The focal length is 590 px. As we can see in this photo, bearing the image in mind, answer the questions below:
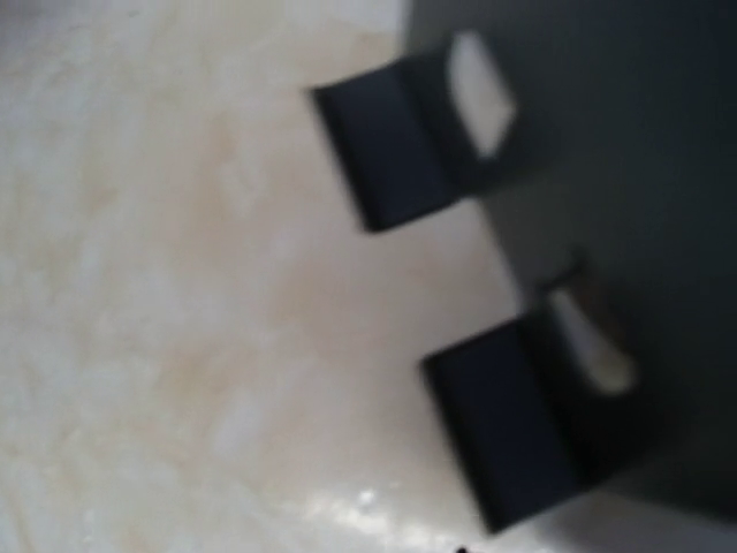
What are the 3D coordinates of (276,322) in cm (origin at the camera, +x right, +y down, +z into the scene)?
(-2.0, 1.1, 13.7)

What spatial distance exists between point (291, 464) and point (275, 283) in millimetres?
44

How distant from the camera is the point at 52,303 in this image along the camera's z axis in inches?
8.09

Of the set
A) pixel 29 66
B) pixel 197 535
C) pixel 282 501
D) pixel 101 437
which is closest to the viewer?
pixel 282 501

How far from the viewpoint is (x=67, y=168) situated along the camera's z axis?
0.636 feet

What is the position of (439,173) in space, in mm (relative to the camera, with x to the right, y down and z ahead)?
(10, -14, 78)

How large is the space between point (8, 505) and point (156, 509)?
14.3 cm

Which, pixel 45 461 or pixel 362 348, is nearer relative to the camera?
pixel 362 348

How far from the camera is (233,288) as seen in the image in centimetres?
14.5

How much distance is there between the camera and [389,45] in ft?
0.378

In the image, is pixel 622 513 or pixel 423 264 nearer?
pixel 622 513

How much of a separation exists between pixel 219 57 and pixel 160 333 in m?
0.079

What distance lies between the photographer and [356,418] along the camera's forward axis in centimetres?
12.5

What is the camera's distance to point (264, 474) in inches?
5.64

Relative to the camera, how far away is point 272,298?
0.138 m

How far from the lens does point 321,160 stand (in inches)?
4.99

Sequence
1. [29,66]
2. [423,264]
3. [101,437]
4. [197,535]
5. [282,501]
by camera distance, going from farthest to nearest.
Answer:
[29,66] > [101,437] > [197,535] > [282,501] > [423,264]

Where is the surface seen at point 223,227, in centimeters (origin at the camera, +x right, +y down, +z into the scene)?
(-3.5, -1.2, 14.6)

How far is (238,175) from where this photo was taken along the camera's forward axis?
142 mm

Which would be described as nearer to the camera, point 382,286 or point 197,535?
point 382,286

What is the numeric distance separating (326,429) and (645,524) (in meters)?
0.070

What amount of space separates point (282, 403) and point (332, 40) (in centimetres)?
8.4

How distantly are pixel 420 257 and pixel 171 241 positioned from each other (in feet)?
0.260
